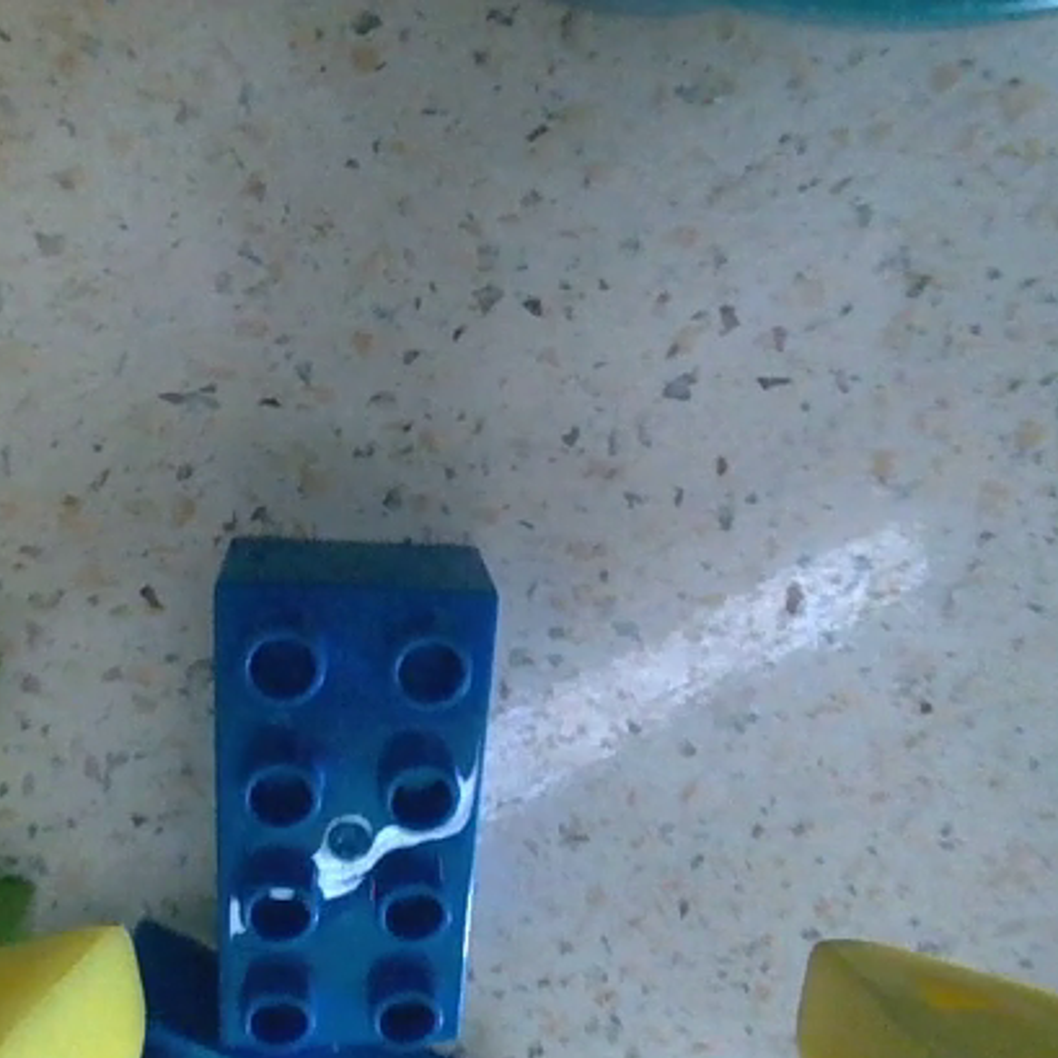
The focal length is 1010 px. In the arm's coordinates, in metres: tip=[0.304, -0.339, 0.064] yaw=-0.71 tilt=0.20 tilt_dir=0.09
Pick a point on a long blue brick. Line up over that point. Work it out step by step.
Long blue brick: pixel (353, 792)
Going straight down, the gripper lands at: (437, 833)
Offset right in the picture ≈ -0.010 m
Offset up in the picture ≈ 0.005 m
Picture right, in the arm's axes = (cos(yaw), sin(yaw)) = (cos(-0.71), sin(-0.71)) = (0.758, -0.652)
Picture up, in the arm's axes = (-sin(yaw), cos(yaw)) = (0.652, 0.758)
Move = offset right · picture right + offset up · picture up = -0.010 · (0.758, -0.652) + 0.005 · (0.652, 0.758) = (-0.004, 0.010) m
Target = tip + move = (0.304, -0.339) + (-0.004, 0.010) = (0.300, -0.329) m
Distance to move = √((-0.004)² + 0.010²) = 0.011 m
Already lined up (within 0.02 m)? 0.011 < 0.02, so yes
